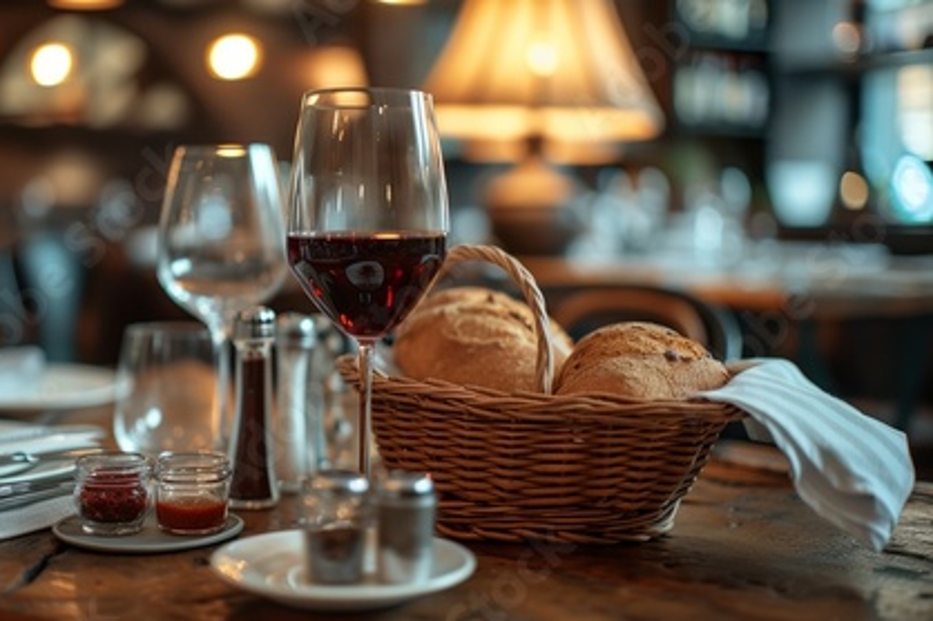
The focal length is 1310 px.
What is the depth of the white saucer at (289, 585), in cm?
73.6
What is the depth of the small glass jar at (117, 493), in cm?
89.6
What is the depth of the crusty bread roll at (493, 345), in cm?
101.6
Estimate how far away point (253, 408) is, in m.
1.053
